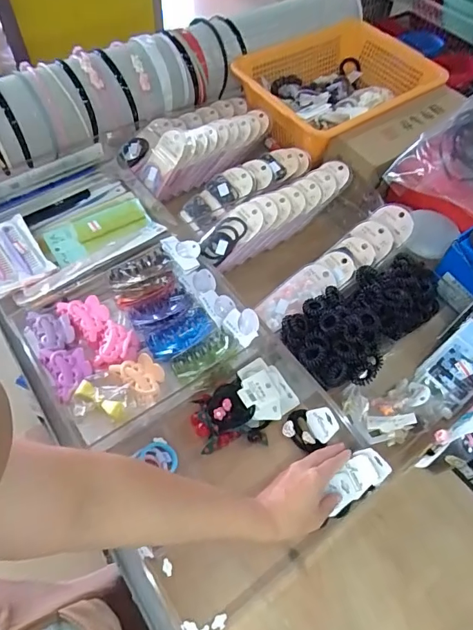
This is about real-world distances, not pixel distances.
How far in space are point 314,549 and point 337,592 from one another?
0.05 meters

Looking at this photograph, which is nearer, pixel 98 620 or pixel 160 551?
pixel 98 620

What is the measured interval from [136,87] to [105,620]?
0.80 meters

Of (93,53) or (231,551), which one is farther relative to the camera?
(93,53)

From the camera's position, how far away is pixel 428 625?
0.49m

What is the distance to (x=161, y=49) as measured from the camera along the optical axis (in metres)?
0.80

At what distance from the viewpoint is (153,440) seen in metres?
0.56

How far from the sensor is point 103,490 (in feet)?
1.03

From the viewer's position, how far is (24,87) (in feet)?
2.41

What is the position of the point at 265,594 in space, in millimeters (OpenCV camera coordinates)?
(32, 315, 485)

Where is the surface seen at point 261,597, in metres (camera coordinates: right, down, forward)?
(0.028, 0.318, 0.484)

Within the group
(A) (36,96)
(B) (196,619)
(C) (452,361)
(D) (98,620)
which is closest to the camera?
(D) (98,620)

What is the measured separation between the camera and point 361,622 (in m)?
0.49

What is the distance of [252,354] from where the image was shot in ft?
2.07

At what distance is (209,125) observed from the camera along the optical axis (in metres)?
0.80

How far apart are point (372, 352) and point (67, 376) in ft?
1.35

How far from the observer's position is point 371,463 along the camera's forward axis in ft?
1.71

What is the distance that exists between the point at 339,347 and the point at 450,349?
185mm

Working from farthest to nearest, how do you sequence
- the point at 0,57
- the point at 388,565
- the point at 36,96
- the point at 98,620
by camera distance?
the point at 0,57, the point at 36,96, the point at 388,565, the point at 98,620

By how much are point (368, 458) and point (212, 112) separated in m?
0.70

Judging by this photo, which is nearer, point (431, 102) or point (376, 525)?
point (376, 525)

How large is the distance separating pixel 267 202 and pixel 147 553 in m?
0.53

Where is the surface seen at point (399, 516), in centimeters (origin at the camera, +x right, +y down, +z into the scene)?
(20.5, 25.3, 54.0)
